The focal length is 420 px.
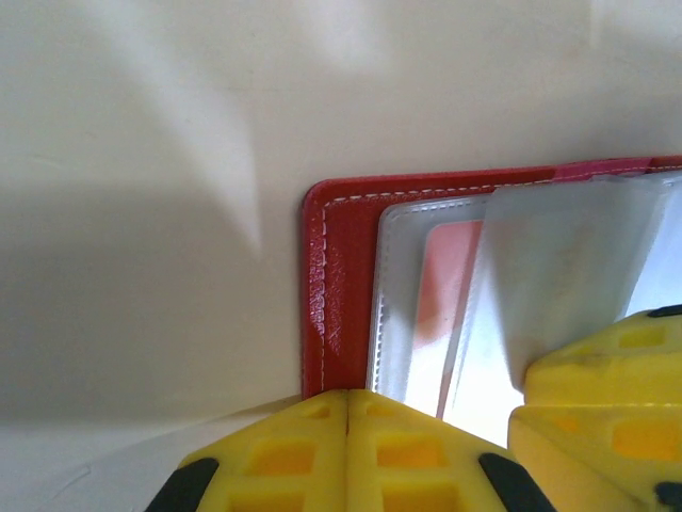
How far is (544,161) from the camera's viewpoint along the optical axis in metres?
0.097

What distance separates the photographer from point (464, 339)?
10.1 cm

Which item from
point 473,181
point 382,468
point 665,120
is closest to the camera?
point 382,468

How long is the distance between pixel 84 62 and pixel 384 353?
0.237ft

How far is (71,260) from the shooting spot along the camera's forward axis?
0.060 meters

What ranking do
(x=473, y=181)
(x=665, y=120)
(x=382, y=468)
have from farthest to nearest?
1. (x=665, y=120)
2. (x=473, y=181)
3. (x=382, y=468)

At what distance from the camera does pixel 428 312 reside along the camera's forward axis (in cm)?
9.2

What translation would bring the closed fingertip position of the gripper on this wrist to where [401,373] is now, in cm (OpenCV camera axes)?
(1.2, -0.8, 0.1)

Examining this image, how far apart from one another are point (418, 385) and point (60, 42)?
0.300 feet

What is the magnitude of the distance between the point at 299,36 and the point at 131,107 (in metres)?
0.027

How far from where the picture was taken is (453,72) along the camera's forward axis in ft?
0.255

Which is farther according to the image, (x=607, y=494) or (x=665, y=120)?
(x=665, y=120)

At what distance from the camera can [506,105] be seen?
0.086 m

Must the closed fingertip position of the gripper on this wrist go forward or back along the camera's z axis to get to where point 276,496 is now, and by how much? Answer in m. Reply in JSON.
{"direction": "back", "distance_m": 0.035}

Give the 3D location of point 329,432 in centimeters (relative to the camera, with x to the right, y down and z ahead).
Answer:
(-0.2, 3.0, 7.1)

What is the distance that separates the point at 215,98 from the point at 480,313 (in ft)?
0.243

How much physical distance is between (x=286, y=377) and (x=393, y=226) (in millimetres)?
37

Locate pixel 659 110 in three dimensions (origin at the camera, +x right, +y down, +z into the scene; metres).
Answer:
(0.085, -0.039, 0.111)

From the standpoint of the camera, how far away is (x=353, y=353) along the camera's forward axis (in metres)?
0.086

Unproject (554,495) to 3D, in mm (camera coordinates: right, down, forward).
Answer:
(41, 46, 79)

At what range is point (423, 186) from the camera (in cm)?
8.1

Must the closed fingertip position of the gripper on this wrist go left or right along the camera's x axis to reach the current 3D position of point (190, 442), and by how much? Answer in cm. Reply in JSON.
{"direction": "left", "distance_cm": 3.1}

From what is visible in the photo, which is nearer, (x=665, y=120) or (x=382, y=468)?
(x=382, y=468)

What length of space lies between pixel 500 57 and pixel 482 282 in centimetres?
4.7

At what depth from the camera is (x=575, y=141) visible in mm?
100

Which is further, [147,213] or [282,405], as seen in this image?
[282,405]

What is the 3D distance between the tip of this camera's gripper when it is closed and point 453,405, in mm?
31
